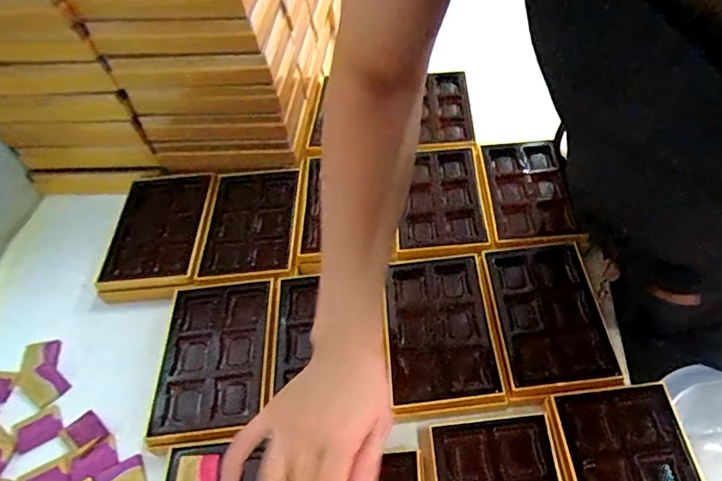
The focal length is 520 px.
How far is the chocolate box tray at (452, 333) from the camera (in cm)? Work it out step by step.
Endpoints: (441, 258), (441, 408)
Physical size ≈ 14.4 cm
Apparent size = 408 − 258 = 150 px
Distance from the camera = focal length × physical size ÷ apparent size = 520 × 14.4 ÷ 150 = 49.9 cm
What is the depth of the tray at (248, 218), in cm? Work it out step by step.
Endpoints: (248, 173), (248, 274)
Physical size ≈ 11.5 cm
Apparent size = 274 − 173 = 101 px
Distance from the camera = focal length × physical size ÷ apparent size = 520 × 11.5 ÷ 101 = 59.2 cm
